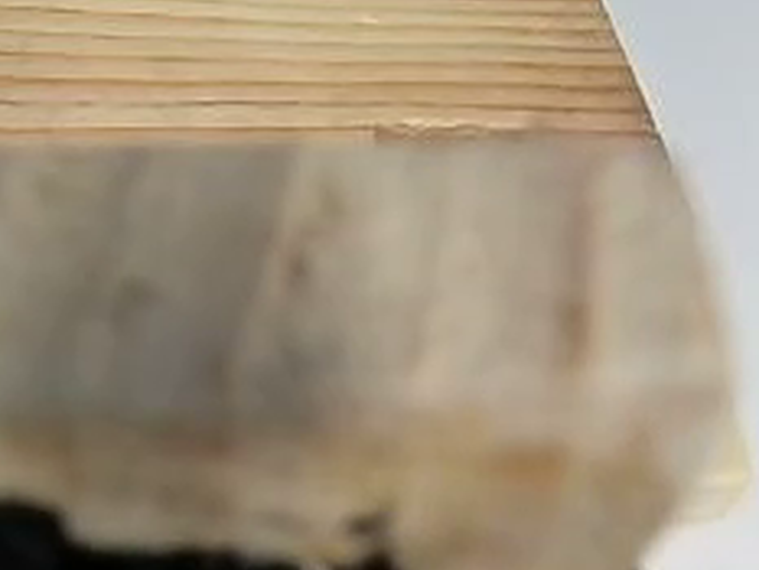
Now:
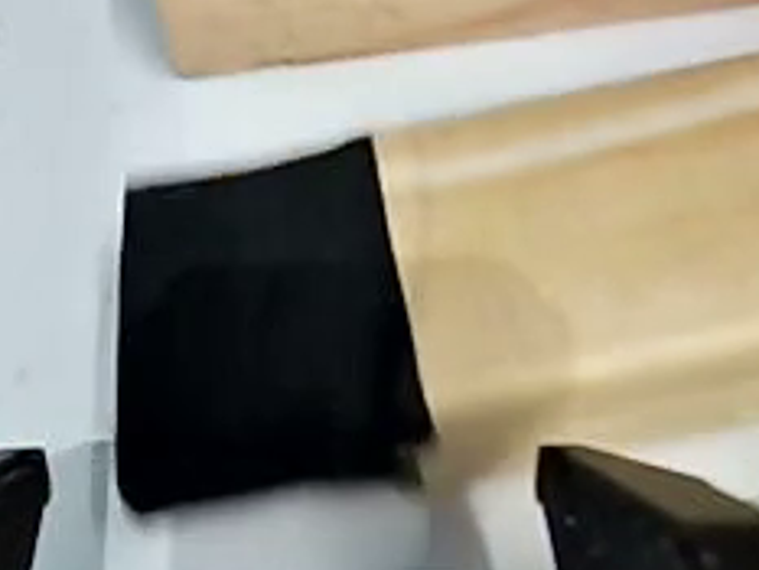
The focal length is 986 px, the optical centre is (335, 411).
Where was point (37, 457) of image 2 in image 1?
out of view
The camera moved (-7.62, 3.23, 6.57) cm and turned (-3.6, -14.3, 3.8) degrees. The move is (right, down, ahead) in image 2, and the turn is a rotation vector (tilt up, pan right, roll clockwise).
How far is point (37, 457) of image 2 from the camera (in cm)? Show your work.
Match in image 1: out of view, so can't triangulate
Depth ≈ 9.5 cm
